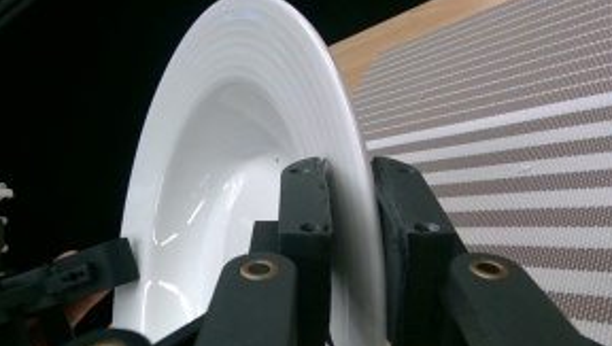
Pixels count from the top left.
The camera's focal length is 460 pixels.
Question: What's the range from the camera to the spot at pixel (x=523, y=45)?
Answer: 33.6 centimetres

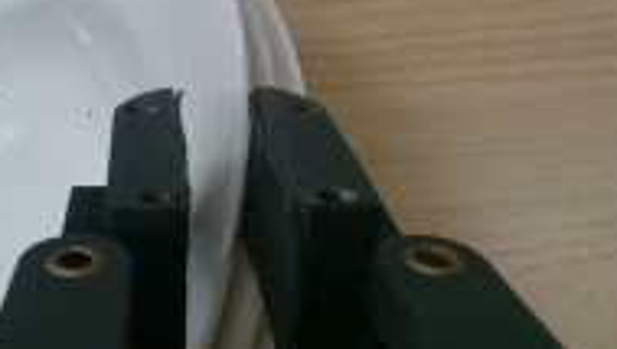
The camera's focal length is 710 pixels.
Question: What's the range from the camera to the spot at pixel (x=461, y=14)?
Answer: 16.8 centimetres

